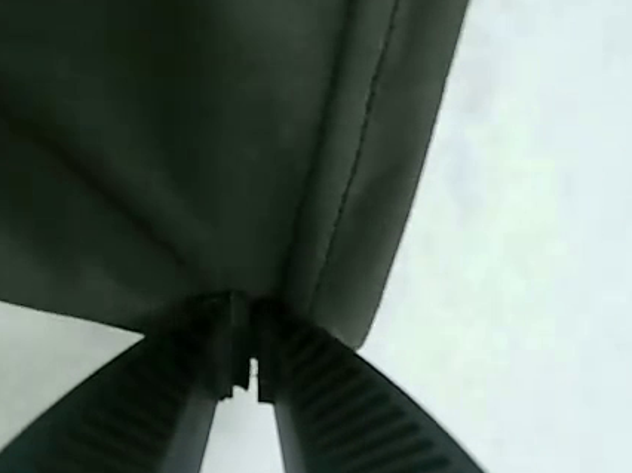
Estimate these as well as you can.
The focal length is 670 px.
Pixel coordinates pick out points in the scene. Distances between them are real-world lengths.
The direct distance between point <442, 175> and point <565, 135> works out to two centimetres.
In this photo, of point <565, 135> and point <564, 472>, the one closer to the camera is point <565, 135>.
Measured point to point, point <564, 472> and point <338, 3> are eleven centimetres apart.
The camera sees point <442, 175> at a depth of thirteen centimetres.
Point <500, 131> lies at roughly thirteen centimetres from the camera.
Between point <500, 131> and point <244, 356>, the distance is six centimetres.
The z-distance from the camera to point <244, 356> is thirteen centimetres.
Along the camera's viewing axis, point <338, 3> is twelve centimetres out.
